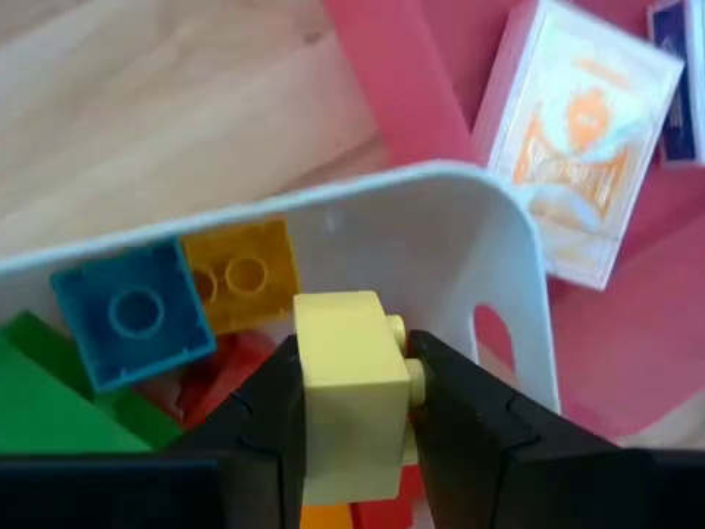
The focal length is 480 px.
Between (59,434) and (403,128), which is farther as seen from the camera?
(403,128)

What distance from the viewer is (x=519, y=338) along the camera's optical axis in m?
0.123

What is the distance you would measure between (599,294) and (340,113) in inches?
5.56

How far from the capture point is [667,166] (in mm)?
214

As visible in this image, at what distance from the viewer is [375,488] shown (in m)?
0.097

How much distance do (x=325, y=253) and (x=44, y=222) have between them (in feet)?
0.316

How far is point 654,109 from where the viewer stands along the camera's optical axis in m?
0.188

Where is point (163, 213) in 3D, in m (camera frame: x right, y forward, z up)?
(-0.067, 0.163, 0.018)

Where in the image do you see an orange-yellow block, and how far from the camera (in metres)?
[238,272], 0.144 metres

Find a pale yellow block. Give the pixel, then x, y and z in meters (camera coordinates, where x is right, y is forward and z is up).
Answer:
(353, 385), at (0.000, 0.086, -0.022)

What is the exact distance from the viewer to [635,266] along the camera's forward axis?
224 mm

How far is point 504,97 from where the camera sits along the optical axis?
173 mm

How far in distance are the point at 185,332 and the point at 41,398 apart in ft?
0.119

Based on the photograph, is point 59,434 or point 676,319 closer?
point 59,434

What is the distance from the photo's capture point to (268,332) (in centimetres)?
16.8

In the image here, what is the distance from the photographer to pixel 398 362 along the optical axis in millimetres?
92

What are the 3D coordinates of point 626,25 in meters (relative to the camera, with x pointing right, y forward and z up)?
(0.111, 0.203, 0.098)

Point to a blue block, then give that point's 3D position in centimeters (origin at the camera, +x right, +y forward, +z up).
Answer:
[132, 312], at (-5.8, 12.0, -1.3)

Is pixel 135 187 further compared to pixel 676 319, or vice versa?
pixel 676 319

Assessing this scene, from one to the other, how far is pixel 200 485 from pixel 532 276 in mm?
96
